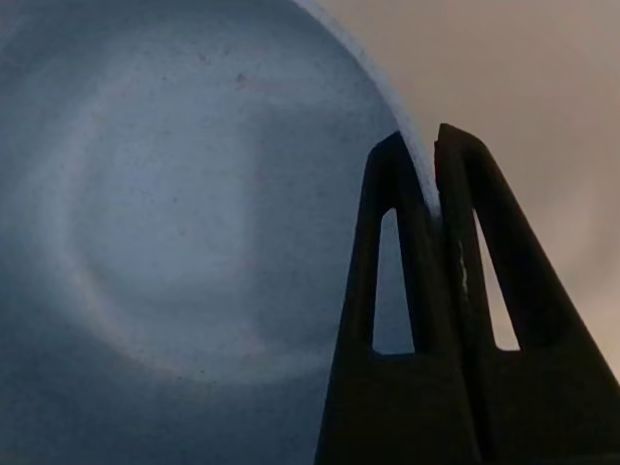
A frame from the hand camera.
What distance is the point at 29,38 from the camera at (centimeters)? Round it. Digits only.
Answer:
17
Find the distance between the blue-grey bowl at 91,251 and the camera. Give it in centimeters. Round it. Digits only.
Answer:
20
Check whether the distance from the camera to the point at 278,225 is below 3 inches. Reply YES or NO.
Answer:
NO
